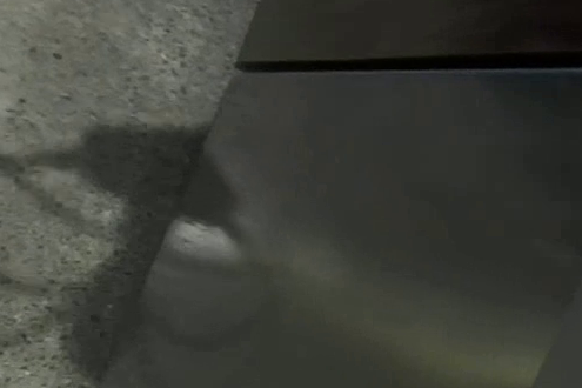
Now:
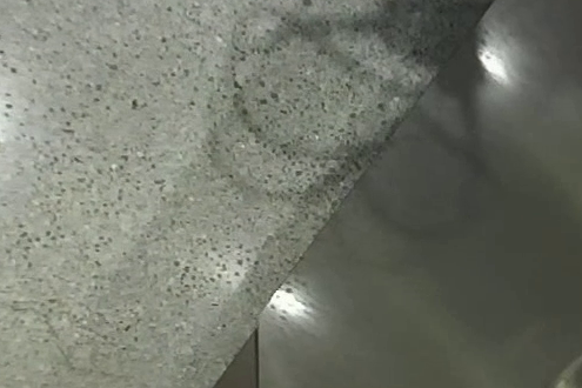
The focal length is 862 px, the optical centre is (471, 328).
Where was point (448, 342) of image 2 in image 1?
out of view
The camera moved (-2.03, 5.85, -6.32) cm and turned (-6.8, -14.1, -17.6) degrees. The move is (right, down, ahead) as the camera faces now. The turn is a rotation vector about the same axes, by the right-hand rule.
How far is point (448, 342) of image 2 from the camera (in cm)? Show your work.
Match in image 1: out of view, so can't triangulate
Depth by eye: about 62.6 cm
